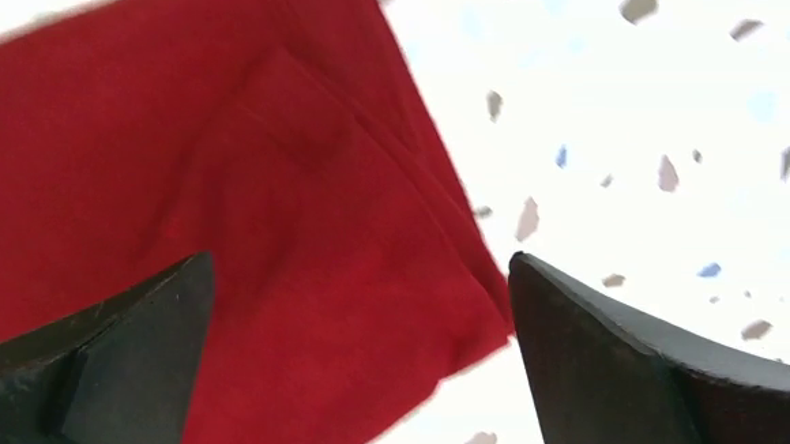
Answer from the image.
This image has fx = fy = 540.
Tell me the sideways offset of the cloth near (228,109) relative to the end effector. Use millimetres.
left by 48 mm

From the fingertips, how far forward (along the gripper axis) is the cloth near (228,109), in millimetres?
66 mm

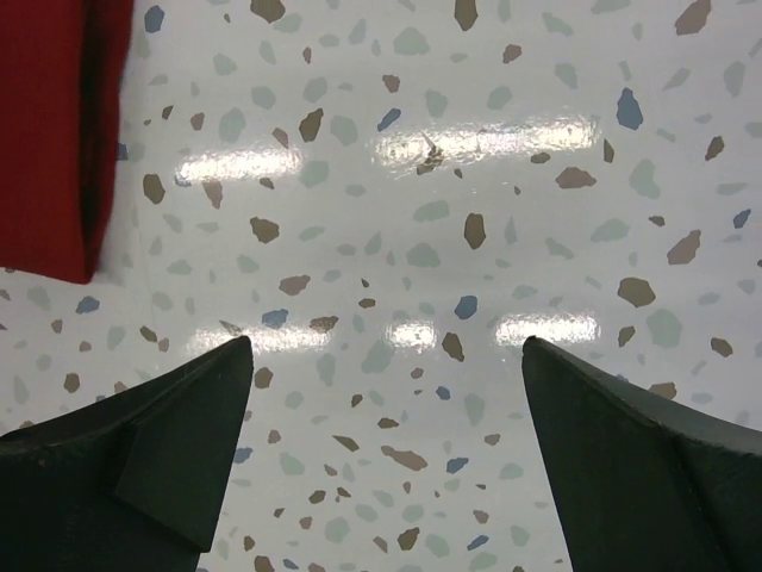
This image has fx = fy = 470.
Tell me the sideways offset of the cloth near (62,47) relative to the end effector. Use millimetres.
left by 176 mm

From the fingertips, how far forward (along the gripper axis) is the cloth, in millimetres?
179 mm

